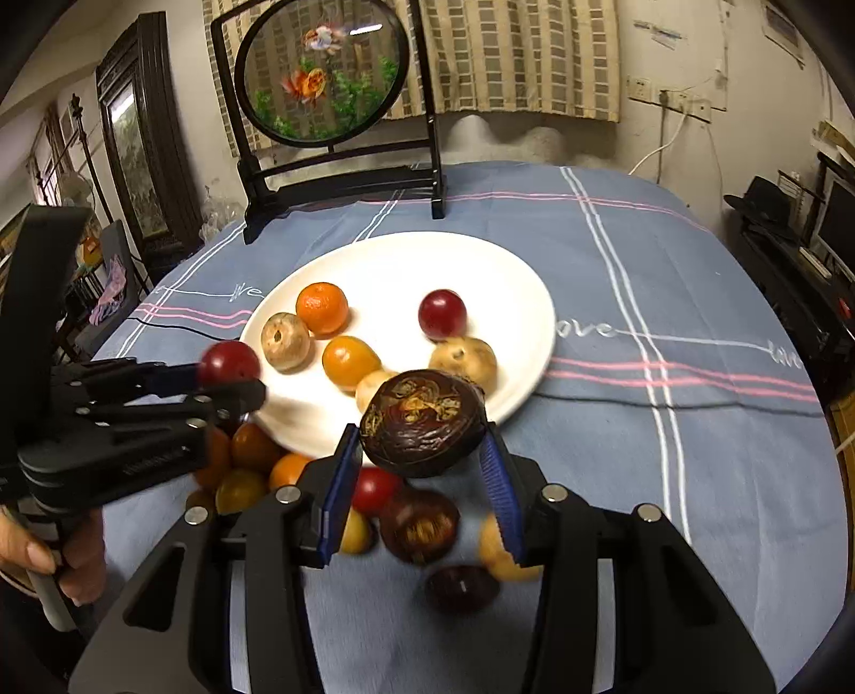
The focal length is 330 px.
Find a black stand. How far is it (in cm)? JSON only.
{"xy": [321, 75], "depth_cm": 35.7}
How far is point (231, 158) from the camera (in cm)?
111.6
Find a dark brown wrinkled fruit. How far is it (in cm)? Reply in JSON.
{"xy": [423, 420], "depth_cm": 10.6}
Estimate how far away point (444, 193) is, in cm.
48.3
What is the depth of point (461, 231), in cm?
40.2
